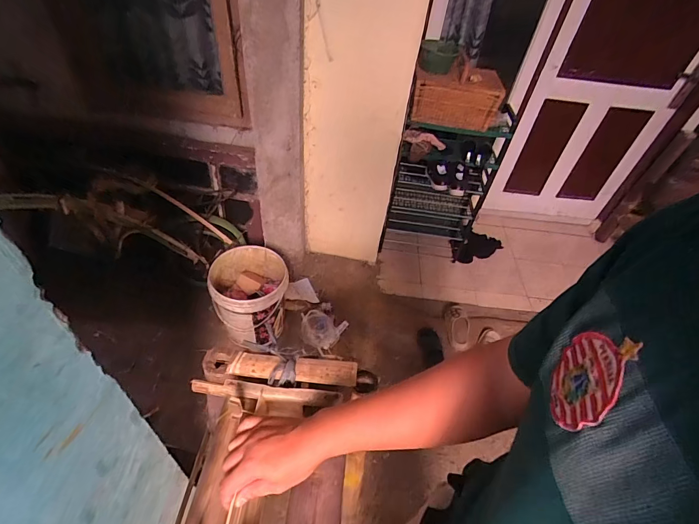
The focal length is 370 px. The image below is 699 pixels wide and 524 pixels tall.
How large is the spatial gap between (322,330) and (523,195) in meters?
1.66

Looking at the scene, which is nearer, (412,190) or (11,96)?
(11,96)

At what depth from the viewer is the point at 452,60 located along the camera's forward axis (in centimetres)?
173.7

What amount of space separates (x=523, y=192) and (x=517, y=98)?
2.265ft

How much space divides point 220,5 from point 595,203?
7.938 ft

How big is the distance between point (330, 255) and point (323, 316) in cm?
41.8

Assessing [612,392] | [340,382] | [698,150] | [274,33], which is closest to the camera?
[612,392]

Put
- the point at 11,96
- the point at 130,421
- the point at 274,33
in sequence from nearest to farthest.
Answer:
the point at 130,421 < the point at 274,33 < the point at 11,96

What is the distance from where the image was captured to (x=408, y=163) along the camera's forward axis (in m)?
1.95

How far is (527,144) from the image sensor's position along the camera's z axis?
2.29 meters

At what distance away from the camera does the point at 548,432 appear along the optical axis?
251 mm

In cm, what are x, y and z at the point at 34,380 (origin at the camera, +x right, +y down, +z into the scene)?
(-41.2, 15.5, 47.8)

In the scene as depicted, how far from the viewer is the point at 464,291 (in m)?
2.04

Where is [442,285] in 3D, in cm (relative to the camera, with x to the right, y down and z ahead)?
(52.0, 12.9, 204.7)

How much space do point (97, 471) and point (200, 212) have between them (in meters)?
1.14

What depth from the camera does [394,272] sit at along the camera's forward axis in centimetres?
205.1

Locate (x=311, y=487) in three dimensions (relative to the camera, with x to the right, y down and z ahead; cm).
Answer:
(-5.3, 31.0, 50.4)

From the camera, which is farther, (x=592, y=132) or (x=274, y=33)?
(x=592, y=132)

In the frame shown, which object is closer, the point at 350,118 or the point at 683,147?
the point at 350,118

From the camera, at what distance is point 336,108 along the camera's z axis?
1453 mm

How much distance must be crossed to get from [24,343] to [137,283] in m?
1.39

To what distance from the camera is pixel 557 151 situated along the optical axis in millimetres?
2462

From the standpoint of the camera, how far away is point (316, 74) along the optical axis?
4.368 ft
